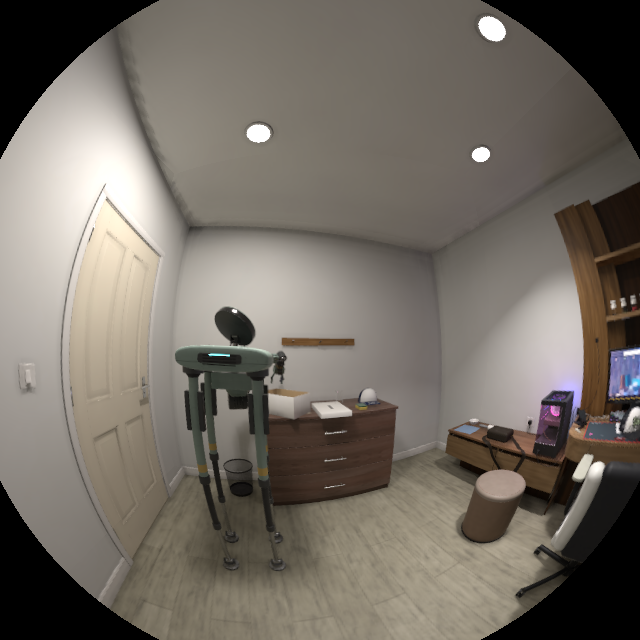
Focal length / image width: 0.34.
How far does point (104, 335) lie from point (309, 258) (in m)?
1.85

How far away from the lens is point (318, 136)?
97.4 cm

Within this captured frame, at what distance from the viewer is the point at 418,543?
0.73 m

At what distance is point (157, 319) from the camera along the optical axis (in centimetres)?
137.5

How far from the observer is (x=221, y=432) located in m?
1.66

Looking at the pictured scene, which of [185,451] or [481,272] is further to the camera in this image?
[481,272]

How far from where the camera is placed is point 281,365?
1.61m

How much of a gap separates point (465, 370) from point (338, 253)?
6.200 ft

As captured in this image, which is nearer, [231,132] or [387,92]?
[387,92]

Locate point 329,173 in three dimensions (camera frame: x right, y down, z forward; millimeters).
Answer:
(69, -1061, 1314)

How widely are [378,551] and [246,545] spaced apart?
831 millimetres

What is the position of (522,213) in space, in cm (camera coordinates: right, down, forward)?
(183.4, -96.4, 116.0)

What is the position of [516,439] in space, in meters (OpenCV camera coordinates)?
(1.588, 0.966, 1.027)

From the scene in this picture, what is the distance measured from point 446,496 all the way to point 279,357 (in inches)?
73.81

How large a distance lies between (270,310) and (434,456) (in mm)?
2465

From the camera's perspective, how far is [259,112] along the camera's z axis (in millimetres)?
760

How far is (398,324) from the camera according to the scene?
223.9 centimetres

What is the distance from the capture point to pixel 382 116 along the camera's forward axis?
30.99 inches

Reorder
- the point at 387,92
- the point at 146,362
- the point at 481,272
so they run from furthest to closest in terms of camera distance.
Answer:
1. the point at 481,272
2. the point at 146,362
3. the point at 387,92

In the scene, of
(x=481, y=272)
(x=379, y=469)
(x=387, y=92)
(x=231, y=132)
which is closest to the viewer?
(x=387, y=92)

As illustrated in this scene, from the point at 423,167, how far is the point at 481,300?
142.6 centimetres

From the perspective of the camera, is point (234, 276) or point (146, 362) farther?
point (234, 276)

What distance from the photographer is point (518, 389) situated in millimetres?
1262
